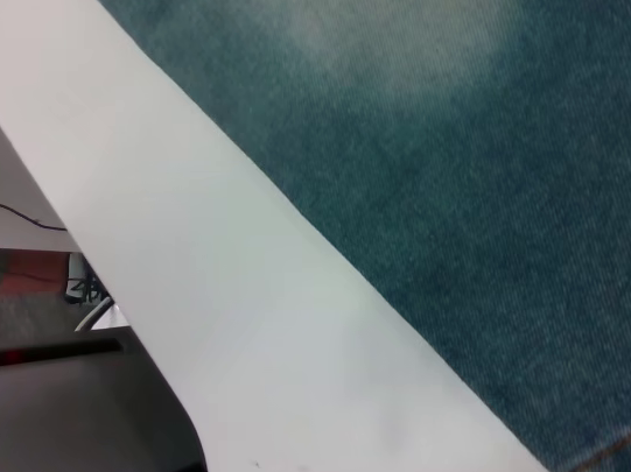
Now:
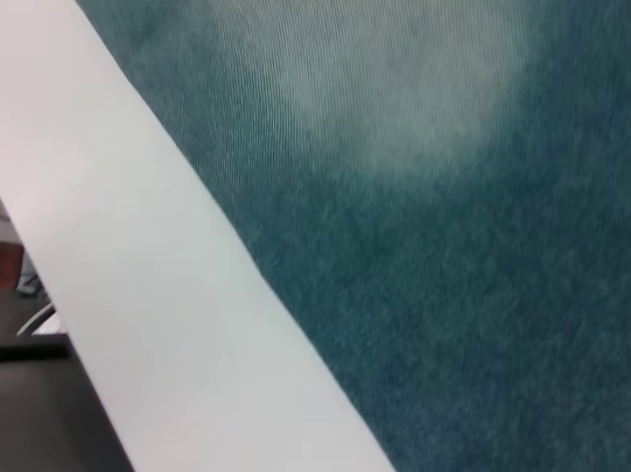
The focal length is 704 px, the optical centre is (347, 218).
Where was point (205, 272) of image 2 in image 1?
[246, 220]
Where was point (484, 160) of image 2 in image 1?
[496, 68]
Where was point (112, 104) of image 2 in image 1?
[133, 78]
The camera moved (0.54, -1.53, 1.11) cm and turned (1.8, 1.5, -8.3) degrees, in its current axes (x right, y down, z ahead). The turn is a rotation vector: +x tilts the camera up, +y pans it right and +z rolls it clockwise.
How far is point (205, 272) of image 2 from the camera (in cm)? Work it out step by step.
Same point in image 1: (246, 220)
Lens distortion: small
Without the rotation = (246, 220) rotated by (-1.8, -1.5, 8.3) degrees = (226, 226)
Parallax in y = 226 - 272 = -46 px
Pixels from centre = 226 - 218 = 8 px
Depth = (focal length * move down - pixels from centre * move ahead) / parallax = (704 * (-1.53) - 8 * 1.11) / (-46) = (-1077.12 - 8.88) / (-46) = -1086 / (-46) = 23.6 cm
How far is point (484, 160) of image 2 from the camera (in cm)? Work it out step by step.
Same point in image 1: (496, 68)
Lens distortion: small
Without the rotation = (496, 68) rotated by (-1.8, -1.5, 8.3) degrees = (494, 113)
Parallax in y = 113 - 160 = -47 px
Pixels from centre = 113 - 218 = -105 px
Depth = (focal length * move down - pixels from centre * move ahead) / parallax = (704 * (-1.53) - (-105) * 1.11) / (-47) = (-1077.12 - (-116.55)) / (-47) = -960.57 / (-47) = 20.4 cm
